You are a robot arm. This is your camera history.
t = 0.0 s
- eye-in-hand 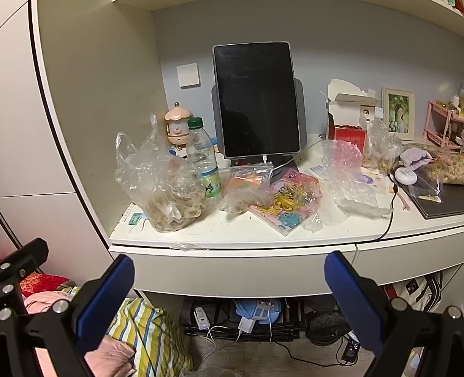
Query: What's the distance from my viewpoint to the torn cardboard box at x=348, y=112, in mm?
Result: 629mm
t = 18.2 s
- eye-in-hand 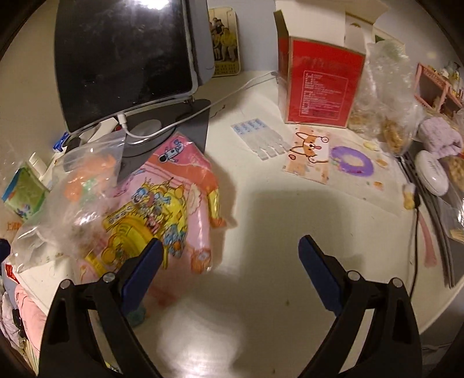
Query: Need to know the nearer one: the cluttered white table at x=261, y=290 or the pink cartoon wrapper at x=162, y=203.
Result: the cluttered white table
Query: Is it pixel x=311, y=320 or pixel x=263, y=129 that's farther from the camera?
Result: pixel x=263, y=129
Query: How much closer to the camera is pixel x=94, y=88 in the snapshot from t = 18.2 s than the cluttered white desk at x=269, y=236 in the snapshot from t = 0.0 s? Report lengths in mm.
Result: 329mm
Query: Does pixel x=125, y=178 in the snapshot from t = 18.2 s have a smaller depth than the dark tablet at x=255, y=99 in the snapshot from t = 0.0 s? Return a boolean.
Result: true
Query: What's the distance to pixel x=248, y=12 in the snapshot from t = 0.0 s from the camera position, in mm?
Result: 689mm
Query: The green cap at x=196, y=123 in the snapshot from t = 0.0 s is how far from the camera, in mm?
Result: 469mm
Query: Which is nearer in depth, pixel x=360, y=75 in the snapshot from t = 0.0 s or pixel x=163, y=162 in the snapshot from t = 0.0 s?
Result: pixel x=163, y=162 in the snapshot from t = 0.0 s
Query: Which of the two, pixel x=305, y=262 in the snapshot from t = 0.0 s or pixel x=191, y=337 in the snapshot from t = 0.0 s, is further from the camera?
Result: pixel x=191, y=337 in the snapshot from t = 0.0 s
